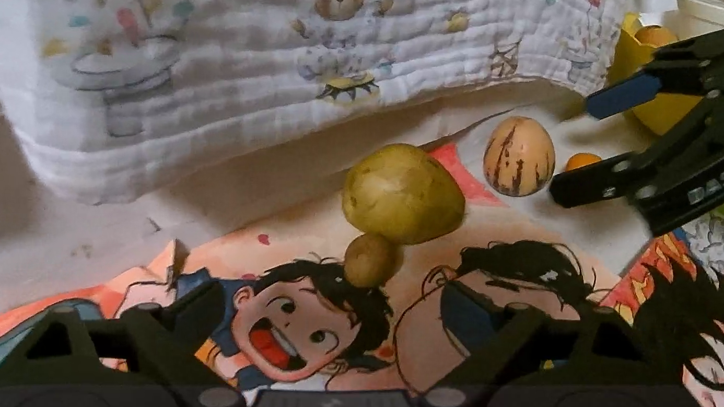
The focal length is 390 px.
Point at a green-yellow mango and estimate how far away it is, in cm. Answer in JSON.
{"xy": [402, 193], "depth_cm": 19.3}
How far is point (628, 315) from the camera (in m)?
0.15
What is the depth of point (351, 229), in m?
0.23
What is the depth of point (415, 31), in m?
0.19
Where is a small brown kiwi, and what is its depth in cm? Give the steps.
Pixel: (371, 260)
Edges: (356, 287), (384, 236)
Size in the image = √((384 − 356)² + (287 − 236)²) = 58 px
True size ≈ 3.0 cm
Distance = focal length × true size / size in the image = 390 × 3.0 / 58 = 20.2 cm
